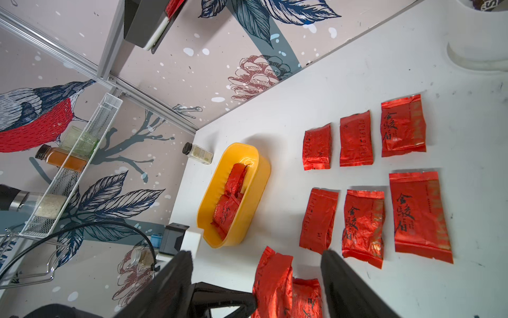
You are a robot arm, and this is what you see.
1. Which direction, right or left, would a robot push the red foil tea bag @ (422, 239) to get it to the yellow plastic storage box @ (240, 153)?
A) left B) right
A)
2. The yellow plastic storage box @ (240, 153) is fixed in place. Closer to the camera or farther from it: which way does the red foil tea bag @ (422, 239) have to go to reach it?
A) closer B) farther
B)
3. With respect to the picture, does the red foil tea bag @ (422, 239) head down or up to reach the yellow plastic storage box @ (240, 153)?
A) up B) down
A)
